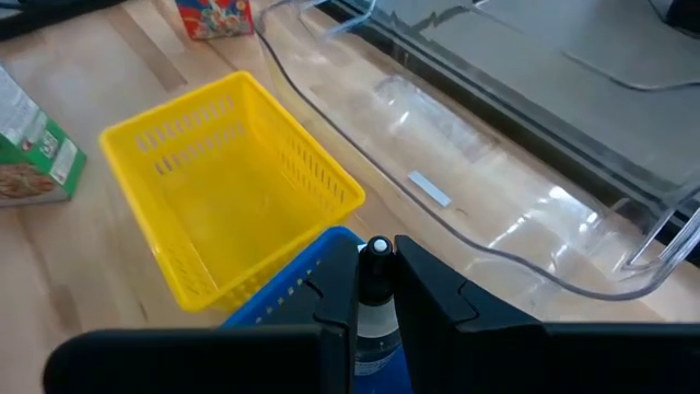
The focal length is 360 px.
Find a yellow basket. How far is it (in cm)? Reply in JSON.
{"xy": [236, 187], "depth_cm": 27.7}
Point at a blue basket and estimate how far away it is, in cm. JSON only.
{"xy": [278, 288], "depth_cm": 17.5}
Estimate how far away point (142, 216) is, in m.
0.196
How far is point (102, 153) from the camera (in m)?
0.299
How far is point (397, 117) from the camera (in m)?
0.322
